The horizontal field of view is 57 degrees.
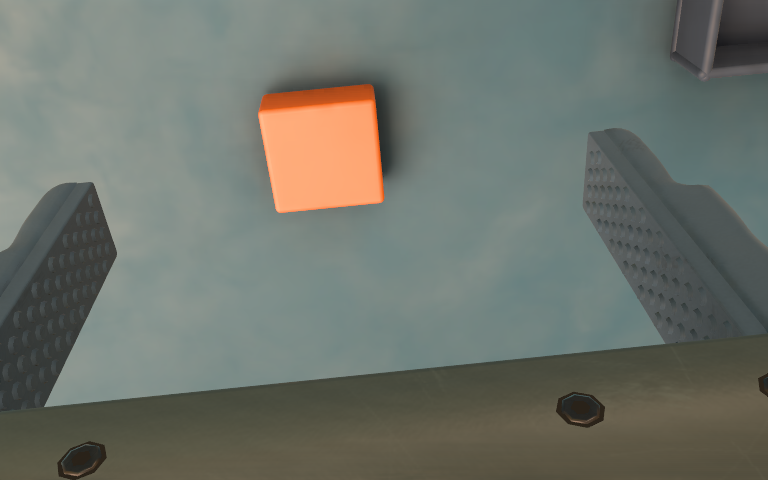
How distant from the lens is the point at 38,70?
267 millimetres

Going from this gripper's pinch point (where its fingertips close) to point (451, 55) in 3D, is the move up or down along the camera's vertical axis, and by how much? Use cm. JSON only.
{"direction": "up", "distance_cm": 6.1}

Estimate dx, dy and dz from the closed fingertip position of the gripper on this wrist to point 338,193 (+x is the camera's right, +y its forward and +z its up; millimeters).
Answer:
(-9, 116, 8)

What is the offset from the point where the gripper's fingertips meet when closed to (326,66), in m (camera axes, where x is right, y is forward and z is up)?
(-0.013, 0.109, 0.057)

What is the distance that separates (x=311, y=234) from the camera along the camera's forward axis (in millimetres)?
312

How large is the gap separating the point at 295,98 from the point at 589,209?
0.142 m

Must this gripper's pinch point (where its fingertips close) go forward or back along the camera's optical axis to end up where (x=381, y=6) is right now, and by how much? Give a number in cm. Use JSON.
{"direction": "forward", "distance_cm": 9.9}

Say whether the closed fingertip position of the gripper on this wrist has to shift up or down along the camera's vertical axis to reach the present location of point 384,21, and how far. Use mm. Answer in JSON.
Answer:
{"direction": "up", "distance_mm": 72}

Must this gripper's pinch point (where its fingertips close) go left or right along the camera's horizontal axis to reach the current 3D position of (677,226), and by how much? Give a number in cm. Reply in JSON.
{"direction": "right", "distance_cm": 6.0}

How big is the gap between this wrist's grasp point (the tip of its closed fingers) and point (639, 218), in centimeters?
6.5

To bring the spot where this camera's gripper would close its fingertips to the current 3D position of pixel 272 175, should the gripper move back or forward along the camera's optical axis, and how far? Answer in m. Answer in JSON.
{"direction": "forward", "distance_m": 0.111}

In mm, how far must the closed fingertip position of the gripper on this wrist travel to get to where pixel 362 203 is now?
119

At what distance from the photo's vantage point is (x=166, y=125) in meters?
0.282

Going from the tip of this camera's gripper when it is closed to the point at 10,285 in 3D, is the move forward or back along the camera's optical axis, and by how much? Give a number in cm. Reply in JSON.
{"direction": "back", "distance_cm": 4.0}

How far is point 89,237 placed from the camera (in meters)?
0.151

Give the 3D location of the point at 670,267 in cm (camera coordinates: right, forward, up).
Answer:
(4.9, 12.0, -0.5)

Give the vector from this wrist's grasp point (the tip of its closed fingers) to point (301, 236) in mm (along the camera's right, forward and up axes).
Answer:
(-28, 149, -9)

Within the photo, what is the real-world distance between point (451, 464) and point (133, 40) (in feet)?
0.790

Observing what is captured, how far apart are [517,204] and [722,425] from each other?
246 millimetres

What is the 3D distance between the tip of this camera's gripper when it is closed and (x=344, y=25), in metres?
0.124
